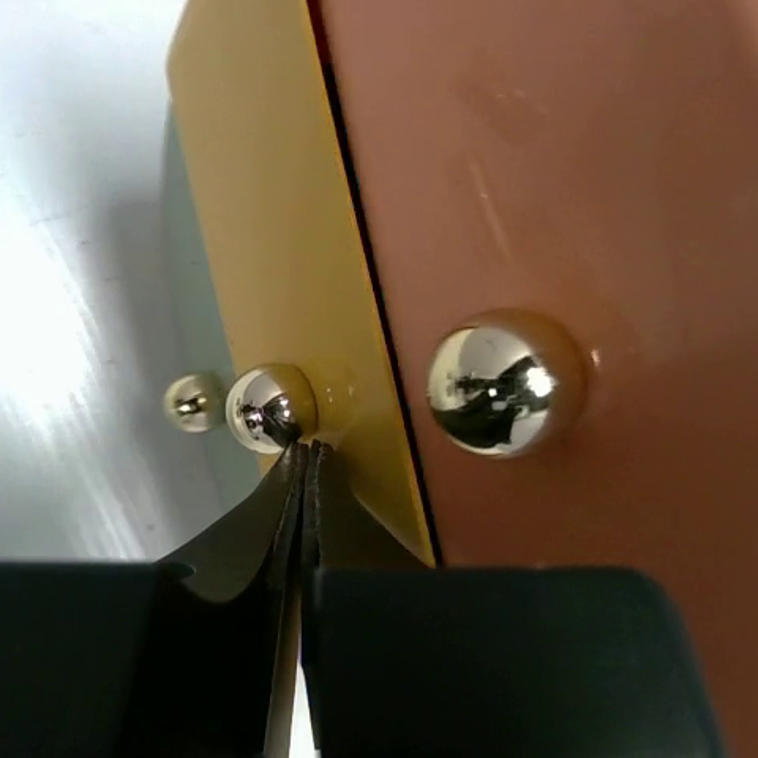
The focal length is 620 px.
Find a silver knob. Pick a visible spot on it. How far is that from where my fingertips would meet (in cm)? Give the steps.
Where the fingertips would meet: at (308, 457), depth: about 14.9 cm
Silver knob: at (509, 378), depth: about 8.8 cm
Forward = object depth - fingertip depth = 8.8 - 14.9 = -6.1 cm
Right of the fingertips: about 3.1 cm
Down from the fingertips: about -1.8 cm
Distance = sqrt(forward^2 + right^2 + down^2) = sqrt((-6.1)^2 + 3.1^2 + (-1.8)^2) = 7.1 cm
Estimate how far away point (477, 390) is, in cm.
9.1
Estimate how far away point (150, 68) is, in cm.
27.9
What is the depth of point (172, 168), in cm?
28.1
